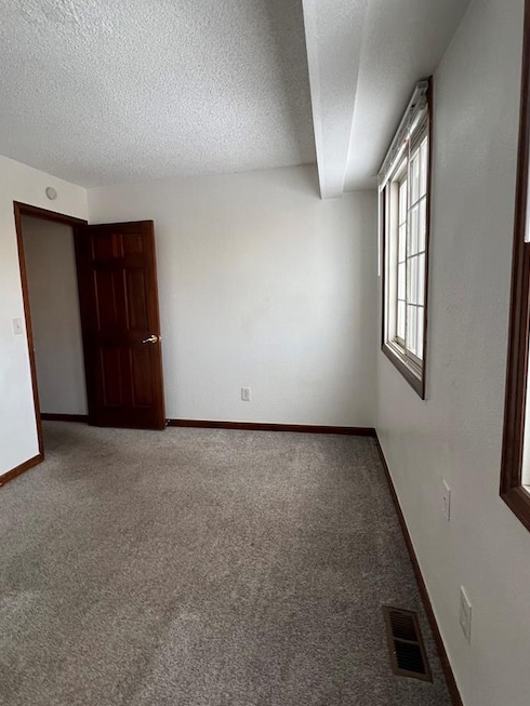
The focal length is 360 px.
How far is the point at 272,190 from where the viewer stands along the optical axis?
318 centimetres

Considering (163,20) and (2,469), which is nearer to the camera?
(163,20)

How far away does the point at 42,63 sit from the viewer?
1.50 meters

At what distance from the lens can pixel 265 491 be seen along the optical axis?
2547 millimetres

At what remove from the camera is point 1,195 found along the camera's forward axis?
8.33 feet

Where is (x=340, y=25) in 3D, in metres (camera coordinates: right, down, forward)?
(0.24, -1.05, 1.09)

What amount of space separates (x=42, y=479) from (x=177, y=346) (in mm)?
1602

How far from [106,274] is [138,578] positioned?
106 inches

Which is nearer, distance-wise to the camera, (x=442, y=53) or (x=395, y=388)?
(x=442, y=53)

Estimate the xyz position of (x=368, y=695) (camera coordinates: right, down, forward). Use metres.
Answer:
(0.34, 1.15, 1.30)

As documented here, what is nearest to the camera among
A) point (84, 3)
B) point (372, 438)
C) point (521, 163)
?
point (521, 163)

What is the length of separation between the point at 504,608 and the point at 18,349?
3.24 metres

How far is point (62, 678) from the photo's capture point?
1.33m

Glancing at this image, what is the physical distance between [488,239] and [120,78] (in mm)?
1815

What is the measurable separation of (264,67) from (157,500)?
2625mm

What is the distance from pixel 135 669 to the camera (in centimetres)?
137

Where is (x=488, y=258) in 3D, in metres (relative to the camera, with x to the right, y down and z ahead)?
(0.60, -0.26, 0.99)

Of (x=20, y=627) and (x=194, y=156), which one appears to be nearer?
(x=20, y=627)

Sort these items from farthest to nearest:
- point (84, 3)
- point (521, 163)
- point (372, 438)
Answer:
point (372, 438) → point (84, 3) → point (521, 163)

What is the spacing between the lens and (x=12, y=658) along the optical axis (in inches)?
55.1

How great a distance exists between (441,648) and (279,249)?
2824 millimetres

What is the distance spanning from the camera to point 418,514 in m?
1.80

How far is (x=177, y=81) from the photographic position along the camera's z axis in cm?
171
